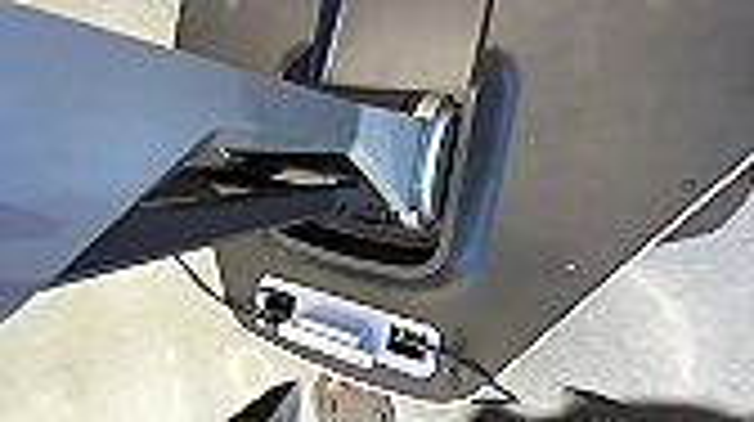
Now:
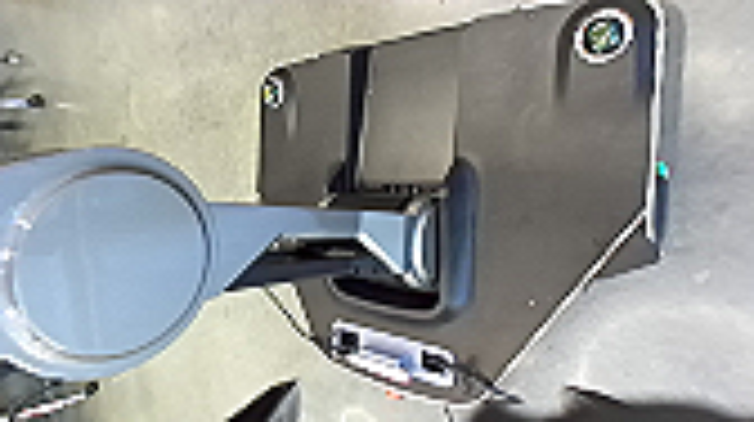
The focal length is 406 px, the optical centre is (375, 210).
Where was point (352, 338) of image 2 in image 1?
[285, 301]
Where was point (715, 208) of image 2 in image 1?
hidden
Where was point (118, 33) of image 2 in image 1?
out of view
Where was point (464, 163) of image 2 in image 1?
[501, 57]
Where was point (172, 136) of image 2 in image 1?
hidden
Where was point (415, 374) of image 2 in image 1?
[379, 358]
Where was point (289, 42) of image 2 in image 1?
out of view
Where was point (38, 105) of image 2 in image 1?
out of view
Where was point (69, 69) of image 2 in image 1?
out of view
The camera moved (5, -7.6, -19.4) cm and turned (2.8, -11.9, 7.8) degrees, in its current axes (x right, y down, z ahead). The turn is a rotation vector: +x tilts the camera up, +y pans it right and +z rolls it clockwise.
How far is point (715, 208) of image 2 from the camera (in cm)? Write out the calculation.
Same point in image 1: hidden, so can't triangulate
Estimated depth ≈ 62.3 cm
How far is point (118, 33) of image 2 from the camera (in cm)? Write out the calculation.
Same point in image 1: out of view, so can't triangulate
Estimated depth ≈ 154.2 cm
